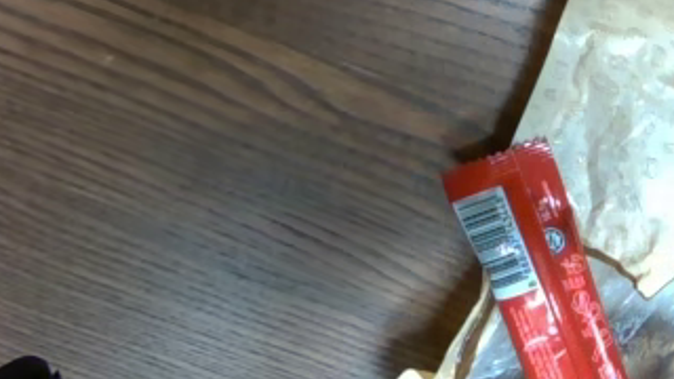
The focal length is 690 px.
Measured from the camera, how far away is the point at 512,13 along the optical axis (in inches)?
7.84

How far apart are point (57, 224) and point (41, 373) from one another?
15.4 centimetres

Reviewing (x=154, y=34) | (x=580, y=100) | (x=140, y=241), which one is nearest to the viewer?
(x=580, y=100)

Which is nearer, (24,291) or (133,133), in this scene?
(133,133)

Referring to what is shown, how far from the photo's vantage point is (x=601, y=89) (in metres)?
0.188

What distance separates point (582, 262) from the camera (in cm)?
19.4

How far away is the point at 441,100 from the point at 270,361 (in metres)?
0.111

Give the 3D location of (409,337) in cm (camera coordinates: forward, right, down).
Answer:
(23.9, 2.6, 5.1)

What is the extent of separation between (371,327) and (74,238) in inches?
4.11

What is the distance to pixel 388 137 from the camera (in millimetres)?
216

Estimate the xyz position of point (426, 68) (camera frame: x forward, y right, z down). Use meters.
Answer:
(0.208, 0.028, -0.037)

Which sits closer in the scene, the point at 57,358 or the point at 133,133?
the point at 133,133

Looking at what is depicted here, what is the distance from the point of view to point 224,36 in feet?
0.695

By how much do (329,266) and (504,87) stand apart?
8.3 centimetres

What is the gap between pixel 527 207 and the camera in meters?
0.195

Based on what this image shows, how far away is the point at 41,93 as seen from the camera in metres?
0.225

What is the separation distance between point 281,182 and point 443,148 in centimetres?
5.4

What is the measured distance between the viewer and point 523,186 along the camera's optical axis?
0.640 ft

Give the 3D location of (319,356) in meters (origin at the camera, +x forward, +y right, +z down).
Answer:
(0.246, -0.005, 0.059)

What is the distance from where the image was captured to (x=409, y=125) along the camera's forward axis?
0.214m

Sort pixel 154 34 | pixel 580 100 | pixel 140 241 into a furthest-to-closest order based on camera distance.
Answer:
pixel 140 241
pixel 154 34
pixel 580 100

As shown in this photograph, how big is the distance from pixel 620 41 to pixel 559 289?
0.243 ft
